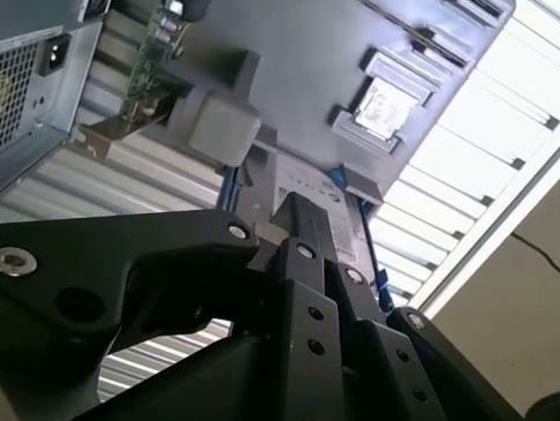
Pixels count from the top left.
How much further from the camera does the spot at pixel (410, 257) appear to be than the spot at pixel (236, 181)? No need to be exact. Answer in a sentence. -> The spot at pixel (410, 257) sits 14 centimetres further back.
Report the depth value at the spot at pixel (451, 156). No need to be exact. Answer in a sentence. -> I'd say 38 centimetres.
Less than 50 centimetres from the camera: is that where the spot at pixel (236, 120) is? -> Yes
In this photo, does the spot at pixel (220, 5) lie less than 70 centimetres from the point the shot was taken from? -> Yes
